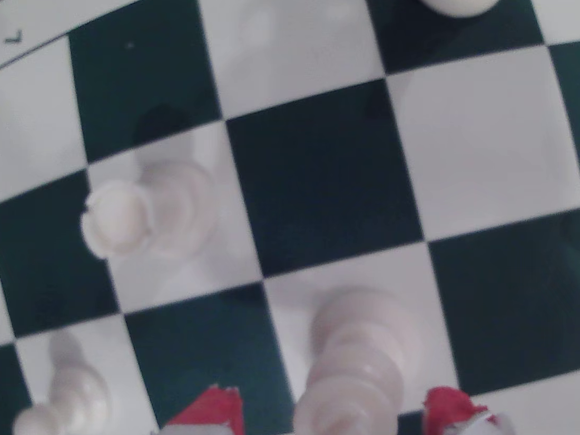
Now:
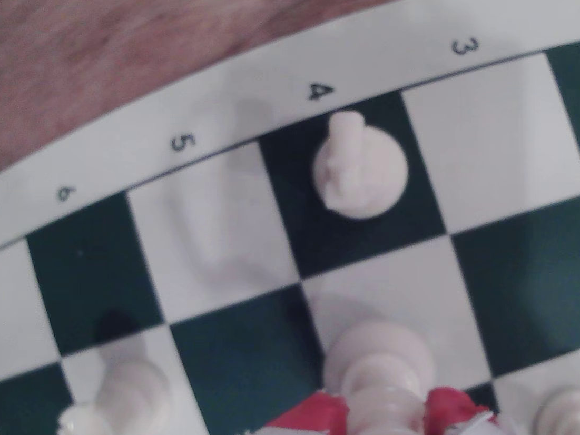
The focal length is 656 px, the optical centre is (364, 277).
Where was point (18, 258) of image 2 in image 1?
[56, 57]
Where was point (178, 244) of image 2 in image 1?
[248, 34]
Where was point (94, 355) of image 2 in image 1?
[129, 159]
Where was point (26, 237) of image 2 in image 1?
[68, 34]
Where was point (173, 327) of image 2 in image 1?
[229, 123]
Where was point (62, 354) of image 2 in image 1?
[91, 161]
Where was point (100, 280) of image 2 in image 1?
[149, 74]
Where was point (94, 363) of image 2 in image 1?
[128, 168]
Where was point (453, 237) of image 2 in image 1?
[551, 49]
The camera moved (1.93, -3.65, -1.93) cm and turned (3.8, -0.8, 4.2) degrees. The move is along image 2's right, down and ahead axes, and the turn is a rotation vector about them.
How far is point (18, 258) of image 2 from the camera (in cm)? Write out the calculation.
Same point in image 1: (56, 57)
Lens distortion: too large to triangulate
Depth ≈ 16.7 cm
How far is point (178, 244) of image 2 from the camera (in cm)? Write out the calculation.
Same point in image 1: (248, 34)
Lens distortion: too large to triangulate
Depth ≈ 16.3 cm
